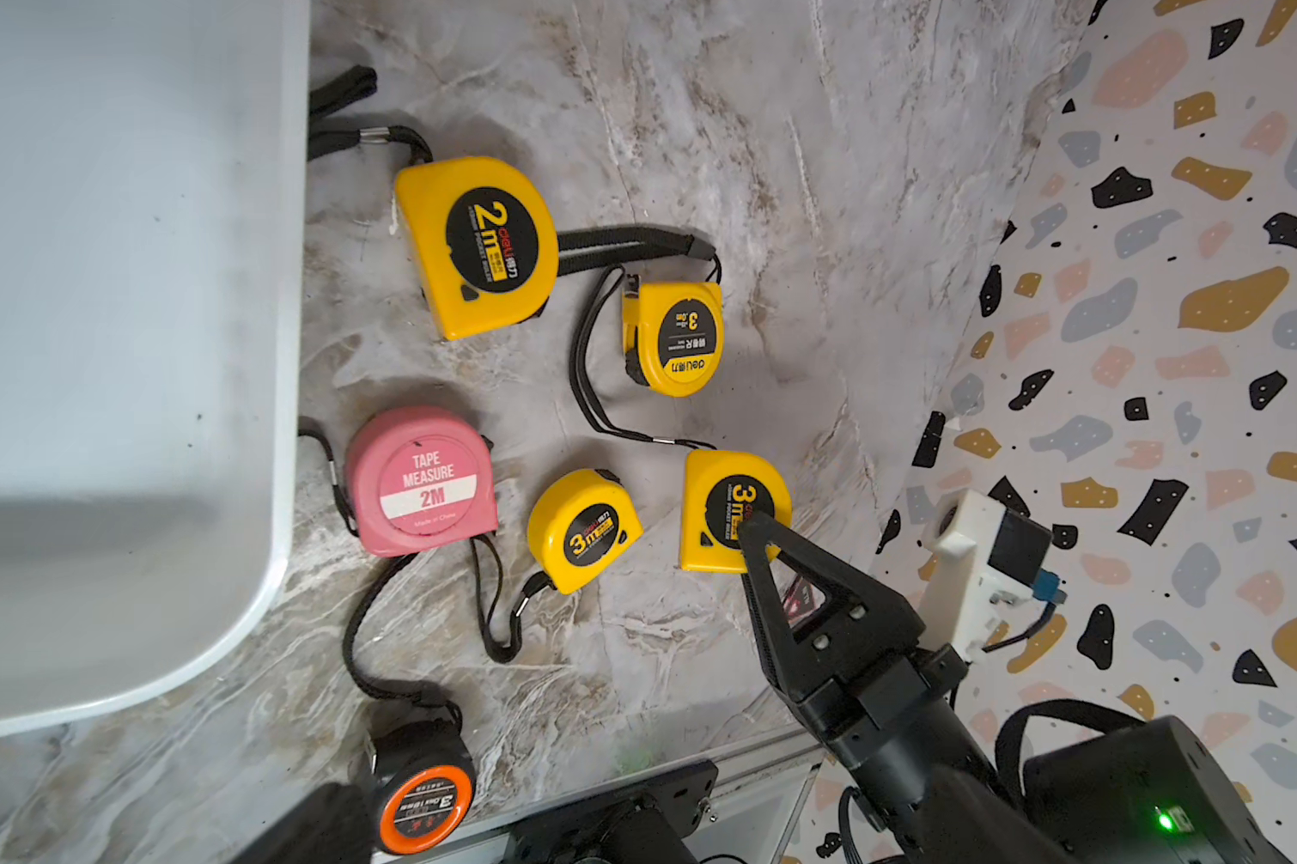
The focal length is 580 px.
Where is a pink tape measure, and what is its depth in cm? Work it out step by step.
Pixel: (418, 461)
Endpoints: (406, 407), (434, 547)
Apparent size = sqrt((434 - 406)^2 + (547 - 407)^2) = 143 px
Actual size ≈ 5.9 cm
Depth = focal length * actual size / apparent size = 580 * 5.9 / 143 = 23.9 cm
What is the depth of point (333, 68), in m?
0.196
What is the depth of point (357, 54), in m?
0.199
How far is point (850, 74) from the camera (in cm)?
33.4
